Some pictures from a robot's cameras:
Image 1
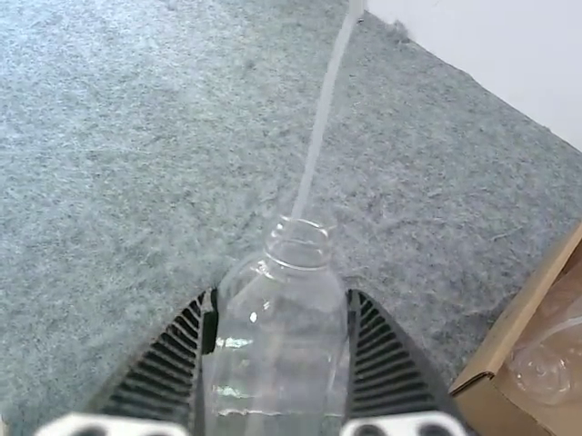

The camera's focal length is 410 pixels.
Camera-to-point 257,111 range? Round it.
about 15 inches
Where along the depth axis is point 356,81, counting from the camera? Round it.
about 17 inches
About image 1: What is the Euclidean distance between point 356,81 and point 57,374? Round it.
about 14 inches
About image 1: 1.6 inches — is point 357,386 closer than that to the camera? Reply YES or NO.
NO
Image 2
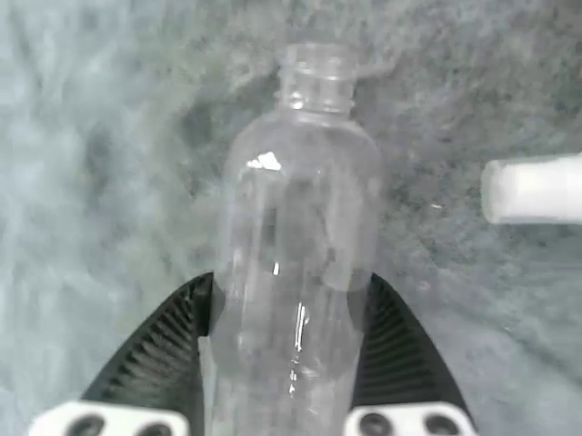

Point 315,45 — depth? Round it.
about 5 inches
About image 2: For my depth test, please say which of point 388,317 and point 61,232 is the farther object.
point 61,232
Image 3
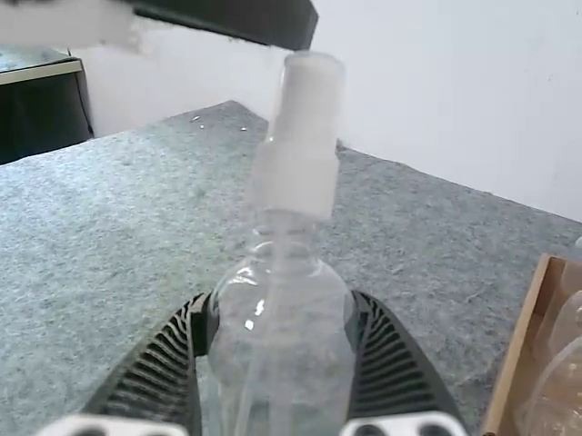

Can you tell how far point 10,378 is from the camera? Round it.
about 11 inches
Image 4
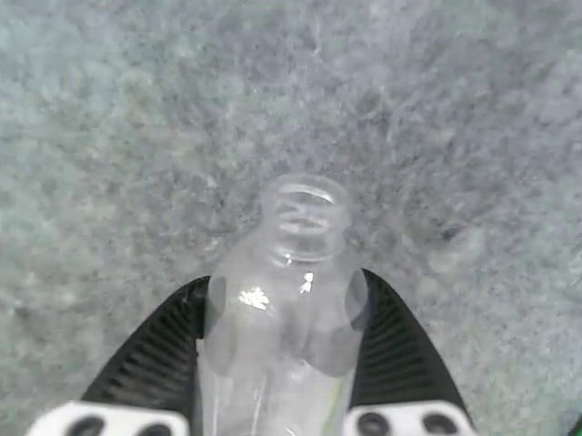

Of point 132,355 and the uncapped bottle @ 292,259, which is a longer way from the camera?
the uncapped bottle @ 292,259
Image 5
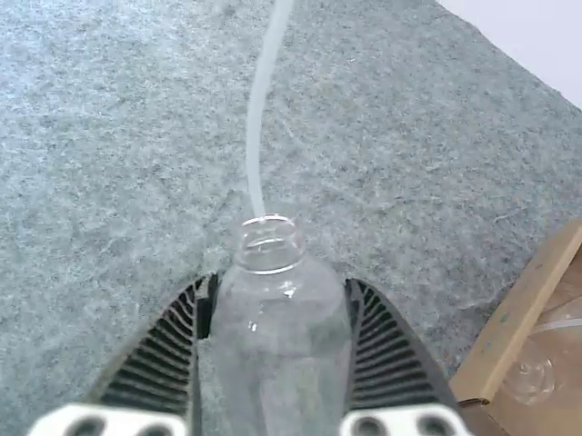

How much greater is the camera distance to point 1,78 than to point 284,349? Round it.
about 6 inches
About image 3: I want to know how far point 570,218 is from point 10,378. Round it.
about 20 inches
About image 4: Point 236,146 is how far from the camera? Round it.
about 5 inches
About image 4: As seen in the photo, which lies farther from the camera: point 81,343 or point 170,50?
point 81,343
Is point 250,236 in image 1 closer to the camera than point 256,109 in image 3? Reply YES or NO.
YES
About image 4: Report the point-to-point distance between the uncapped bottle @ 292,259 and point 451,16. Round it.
about 4 inches
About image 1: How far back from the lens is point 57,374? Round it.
about 9 inches
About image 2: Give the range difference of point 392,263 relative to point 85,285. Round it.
about -1 inch
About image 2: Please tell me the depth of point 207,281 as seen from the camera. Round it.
about 5 inches
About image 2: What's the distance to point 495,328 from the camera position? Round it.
about 5 inches
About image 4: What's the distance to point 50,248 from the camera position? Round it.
about 6 inches
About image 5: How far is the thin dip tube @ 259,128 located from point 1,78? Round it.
about 7 inches
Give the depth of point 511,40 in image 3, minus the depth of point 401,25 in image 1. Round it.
-5 inches
